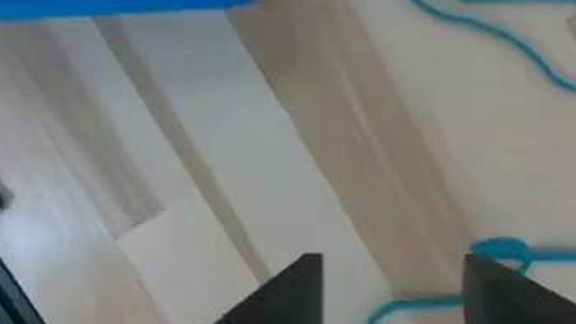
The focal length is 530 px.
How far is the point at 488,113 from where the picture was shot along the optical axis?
163 mm

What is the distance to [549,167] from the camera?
0.529ft

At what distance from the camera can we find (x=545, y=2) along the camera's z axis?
0.152 m

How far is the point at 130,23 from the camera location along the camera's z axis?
7.66 inches

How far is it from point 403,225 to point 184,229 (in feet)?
0.271

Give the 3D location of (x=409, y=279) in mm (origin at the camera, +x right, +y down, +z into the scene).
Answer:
(43, 41, 182)

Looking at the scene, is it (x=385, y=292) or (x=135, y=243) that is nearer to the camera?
(x=385, y=292)

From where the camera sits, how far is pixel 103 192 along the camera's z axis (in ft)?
0.696

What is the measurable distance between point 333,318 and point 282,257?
0.029m

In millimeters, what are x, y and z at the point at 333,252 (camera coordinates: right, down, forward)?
(16, 33, 189)

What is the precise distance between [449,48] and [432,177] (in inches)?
1.65

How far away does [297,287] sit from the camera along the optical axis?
0.283ft

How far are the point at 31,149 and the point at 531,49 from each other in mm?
186

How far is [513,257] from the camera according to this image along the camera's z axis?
170 millimetres

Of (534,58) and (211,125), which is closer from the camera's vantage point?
(534,58)

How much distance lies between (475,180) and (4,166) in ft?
0.597

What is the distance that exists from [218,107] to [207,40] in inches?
0.90

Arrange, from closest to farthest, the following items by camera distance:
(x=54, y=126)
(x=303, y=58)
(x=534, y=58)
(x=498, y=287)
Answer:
(x=498, y=287)
(x=534, y=58)
(x=303, y=58)
(x=54, y=126)

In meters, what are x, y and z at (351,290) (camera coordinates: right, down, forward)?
(0.023, 0.047, 0.190)

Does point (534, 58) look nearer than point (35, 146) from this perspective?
Yes

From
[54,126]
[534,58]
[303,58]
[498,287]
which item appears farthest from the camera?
[54,126]

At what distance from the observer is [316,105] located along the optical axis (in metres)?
0.180

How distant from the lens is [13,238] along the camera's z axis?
23.0 cm
